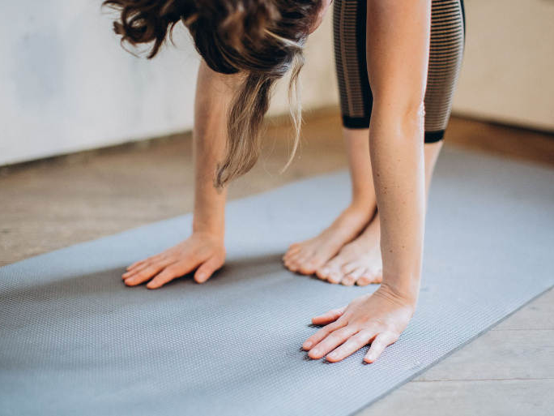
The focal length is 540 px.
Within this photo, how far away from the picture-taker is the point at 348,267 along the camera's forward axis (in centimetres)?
107

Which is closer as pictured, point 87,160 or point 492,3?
point 87,160

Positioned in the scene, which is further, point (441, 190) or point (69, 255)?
point (441, 190)

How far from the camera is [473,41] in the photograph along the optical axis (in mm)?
2417

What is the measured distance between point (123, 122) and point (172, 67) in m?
0.26

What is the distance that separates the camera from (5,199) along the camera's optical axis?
1.42 meters

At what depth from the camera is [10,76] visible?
1538 mm

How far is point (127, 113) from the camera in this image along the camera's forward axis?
185 centimetres

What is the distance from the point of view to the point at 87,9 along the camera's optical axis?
1645 mm

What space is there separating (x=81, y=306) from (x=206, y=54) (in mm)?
488

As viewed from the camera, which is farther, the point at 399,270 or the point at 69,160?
the point at 69,160

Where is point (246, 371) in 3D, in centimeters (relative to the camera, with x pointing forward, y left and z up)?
(77, 4, -23)

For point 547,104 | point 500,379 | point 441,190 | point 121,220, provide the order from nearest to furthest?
point 500,379, point 121,220, point 441,190, point 547,104

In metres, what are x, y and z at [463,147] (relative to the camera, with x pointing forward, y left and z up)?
(2.10, -0.73, 0.24)

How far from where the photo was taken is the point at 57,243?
3.91 feet

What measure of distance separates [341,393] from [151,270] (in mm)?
456

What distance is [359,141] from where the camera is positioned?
1168mm

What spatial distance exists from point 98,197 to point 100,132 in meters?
0.40

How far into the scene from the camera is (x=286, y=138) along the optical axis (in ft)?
7.02

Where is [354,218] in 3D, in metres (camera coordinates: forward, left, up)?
(1.17, -0.17, -0.02)

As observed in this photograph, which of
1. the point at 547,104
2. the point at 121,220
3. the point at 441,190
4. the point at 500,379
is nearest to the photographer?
the point at 500,379

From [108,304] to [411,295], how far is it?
20.2 inches

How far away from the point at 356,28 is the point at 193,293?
0.62m
